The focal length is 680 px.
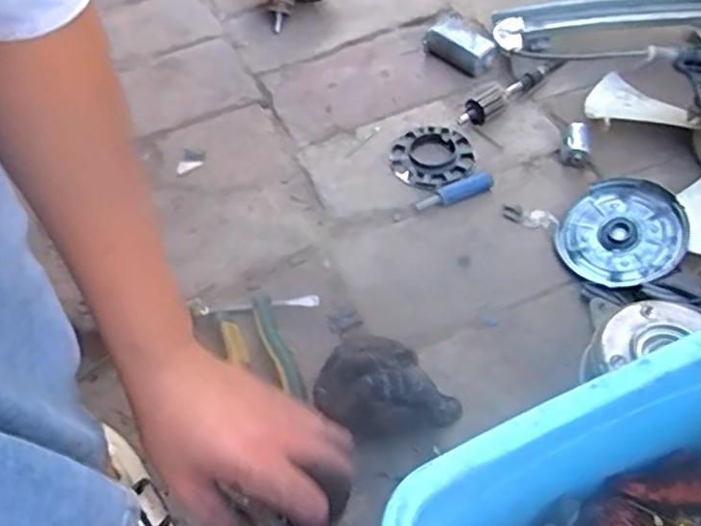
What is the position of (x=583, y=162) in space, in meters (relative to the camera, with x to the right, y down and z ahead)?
(0.210, -0.090, 0.608)

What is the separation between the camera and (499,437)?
305 millimetres

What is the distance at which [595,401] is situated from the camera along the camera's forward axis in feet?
1.027

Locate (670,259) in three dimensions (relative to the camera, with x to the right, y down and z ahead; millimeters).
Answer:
(249, -3, 523)

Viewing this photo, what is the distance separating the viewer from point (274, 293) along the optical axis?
0.549 m

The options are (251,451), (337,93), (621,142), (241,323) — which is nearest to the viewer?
(251,451)

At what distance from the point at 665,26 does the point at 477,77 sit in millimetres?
190

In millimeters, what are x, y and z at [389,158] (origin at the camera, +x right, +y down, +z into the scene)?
(36, -99, 635)

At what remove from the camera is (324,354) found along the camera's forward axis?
20.22 inches

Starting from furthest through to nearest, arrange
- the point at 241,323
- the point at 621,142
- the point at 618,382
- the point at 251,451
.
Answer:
the point at 621,142
the point at 241,323
the point at 251,451
the point at 618,382

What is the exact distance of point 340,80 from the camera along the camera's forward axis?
0.700 m

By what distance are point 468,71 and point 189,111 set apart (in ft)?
0.947

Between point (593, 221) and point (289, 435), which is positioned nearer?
point (289, 435)

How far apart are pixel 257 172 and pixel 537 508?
0.397m

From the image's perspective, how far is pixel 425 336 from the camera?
52.2cm

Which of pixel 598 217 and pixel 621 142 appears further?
pixel 621 142

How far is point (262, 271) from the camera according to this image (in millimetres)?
571

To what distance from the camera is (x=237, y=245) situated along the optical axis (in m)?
0.589

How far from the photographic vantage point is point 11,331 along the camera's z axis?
25.4 centimetres

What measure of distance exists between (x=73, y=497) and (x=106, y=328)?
122mm

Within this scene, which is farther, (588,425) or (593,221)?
(593,221)

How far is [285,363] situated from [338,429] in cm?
10.3

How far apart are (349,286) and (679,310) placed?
0.247m
